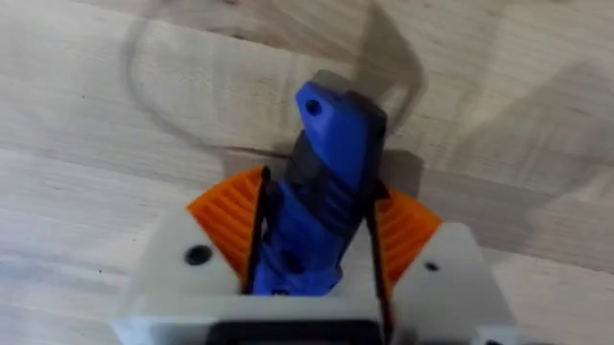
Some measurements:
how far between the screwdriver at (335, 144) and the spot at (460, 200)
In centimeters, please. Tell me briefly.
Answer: Somewhere around 9.3 centimetres.
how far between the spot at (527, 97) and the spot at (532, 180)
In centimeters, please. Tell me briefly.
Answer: Somewhere around 5.2 centimetres.
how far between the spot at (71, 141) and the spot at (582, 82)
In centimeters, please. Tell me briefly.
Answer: Somewhere around 27.4 centimetres.
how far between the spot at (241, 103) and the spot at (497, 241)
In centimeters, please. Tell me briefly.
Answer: Somewhere around 17.7 centimetres.
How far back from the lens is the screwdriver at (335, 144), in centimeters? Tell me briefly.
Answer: Estimated at 16.5 centimetres.
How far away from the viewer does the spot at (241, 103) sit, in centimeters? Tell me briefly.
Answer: The camera is 18.6 centimetres from the spot at (241, 103).
